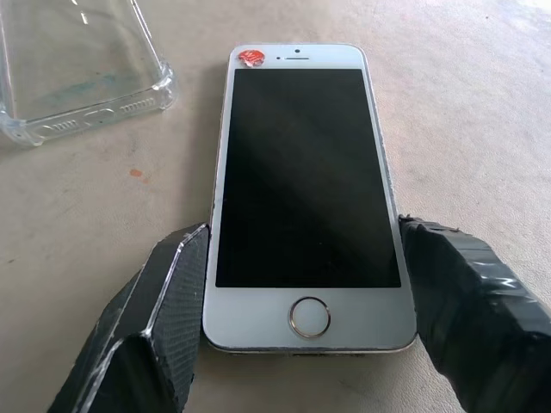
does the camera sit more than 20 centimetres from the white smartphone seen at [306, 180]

no

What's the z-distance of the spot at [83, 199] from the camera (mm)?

112 millimetres

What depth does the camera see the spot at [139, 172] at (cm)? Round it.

12 centimetres

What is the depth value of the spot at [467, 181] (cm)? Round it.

12 centimetres

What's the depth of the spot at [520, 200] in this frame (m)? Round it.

0.11 metres

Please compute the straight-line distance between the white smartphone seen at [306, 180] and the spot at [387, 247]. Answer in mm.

32 millimetres

